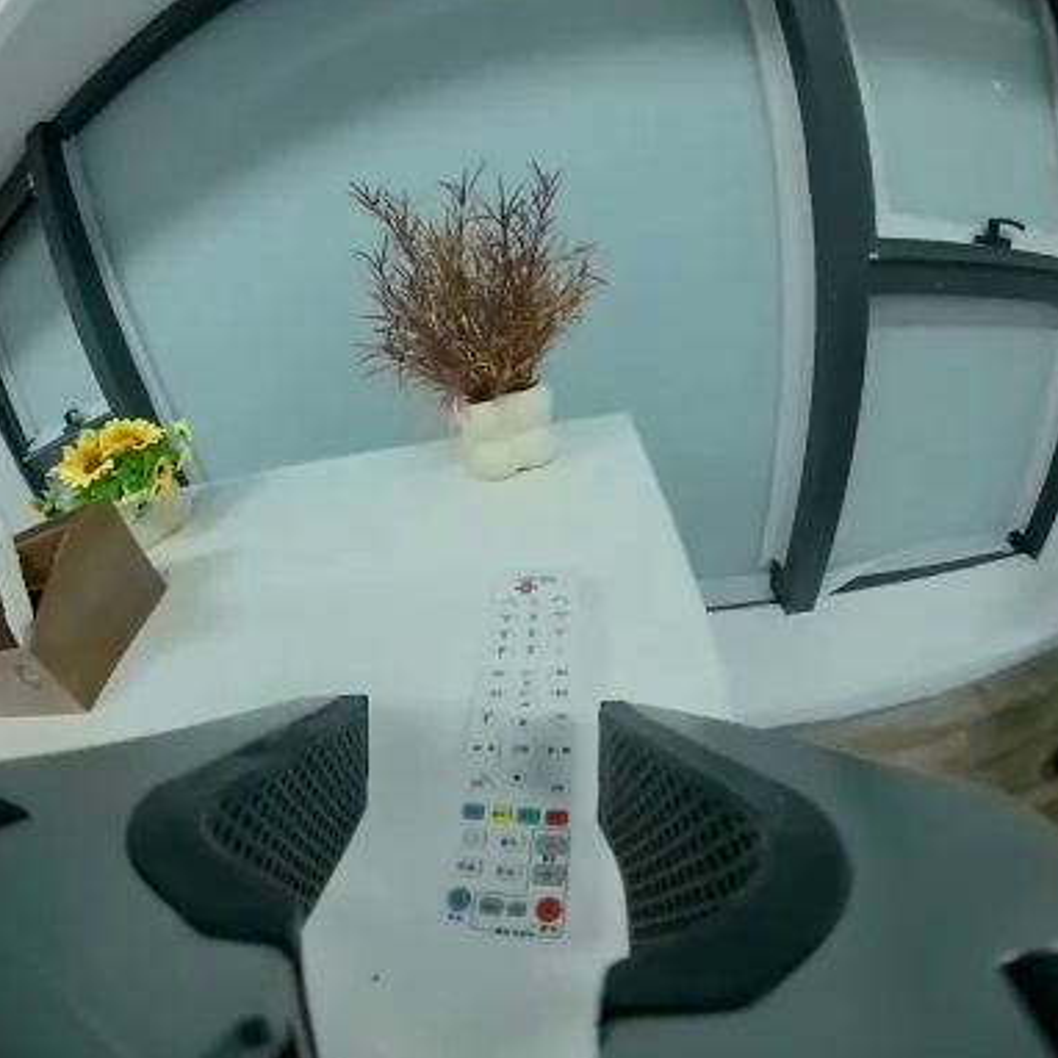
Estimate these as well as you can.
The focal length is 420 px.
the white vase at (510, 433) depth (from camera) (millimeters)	379
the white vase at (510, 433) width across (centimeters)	9
